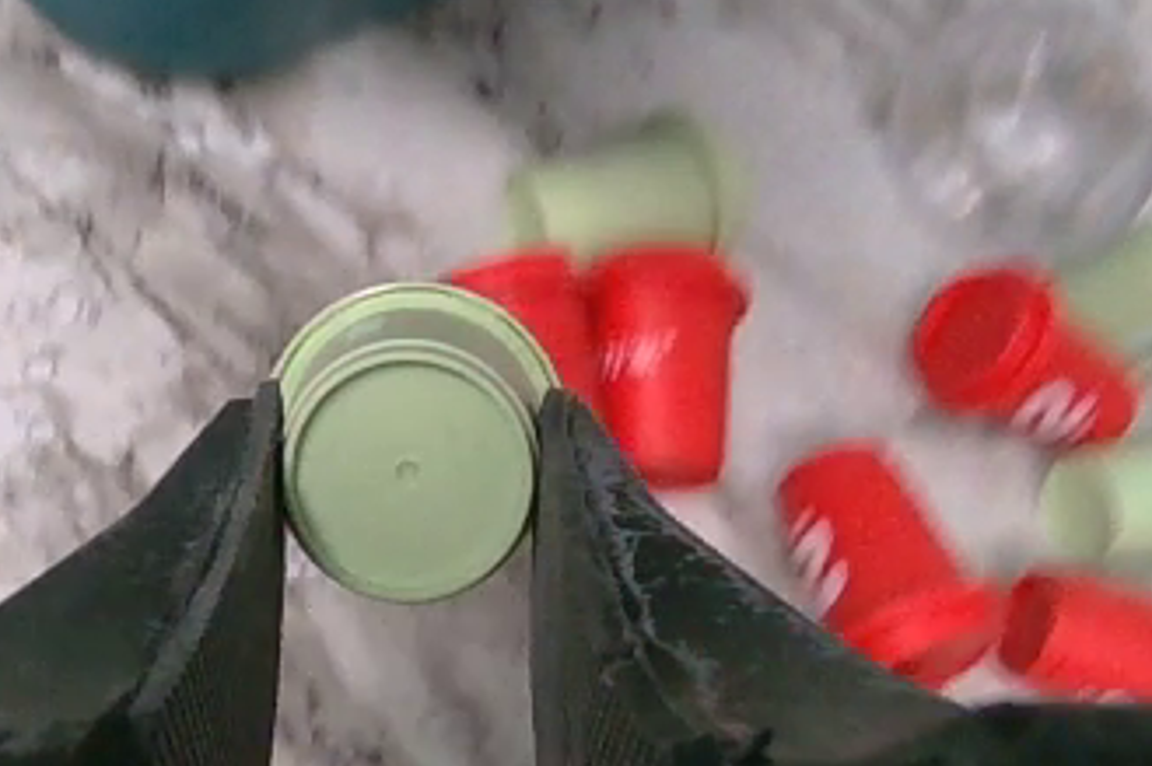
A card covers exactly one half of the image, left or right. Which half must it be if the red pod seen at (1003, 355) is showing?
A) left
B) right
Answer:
A) left
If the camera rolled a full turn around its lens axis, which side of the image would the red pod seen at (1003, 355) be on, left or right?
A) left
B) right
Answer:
B) right
